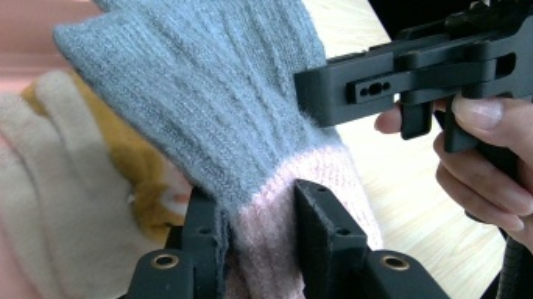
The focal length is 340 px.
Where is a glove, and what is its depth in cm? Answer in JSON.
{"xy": [67, 206], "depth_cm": 17.3}
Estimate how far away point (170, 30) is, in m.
0.093
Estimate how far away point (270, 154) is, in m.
0.098
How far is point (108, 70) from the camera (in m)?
0.079
